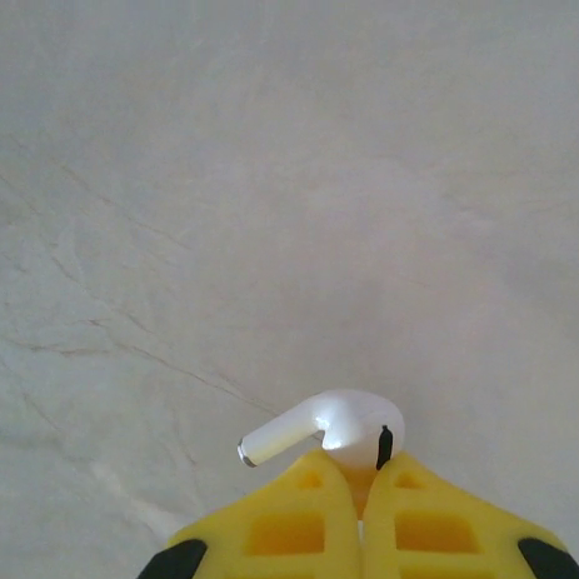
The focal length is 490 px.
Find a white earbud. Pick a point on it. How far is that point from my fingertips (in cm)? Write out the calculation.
Where the fingertips would meet: pixel (359, 487), depth ~ 9.3 cm
White earbud: pixel (362, 424), depth ~ 9.2 cm
Ahead = object depth - fingertip depth = 9.2 - 9.3 = -0.1 cm
Right of the fingertips ~ 0.0 cm
Down from the fingertips ~ -1.2 cm
Distance = sqrt(ahead**2 + right**2 + down**2) = sqrt((-0.1)**2 + 0.0**2 + (-1.2)**2) = 1.2 cm
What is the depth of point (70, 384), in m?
0.141
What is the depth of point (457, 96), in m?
0.147
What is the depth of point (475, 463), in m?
0.145
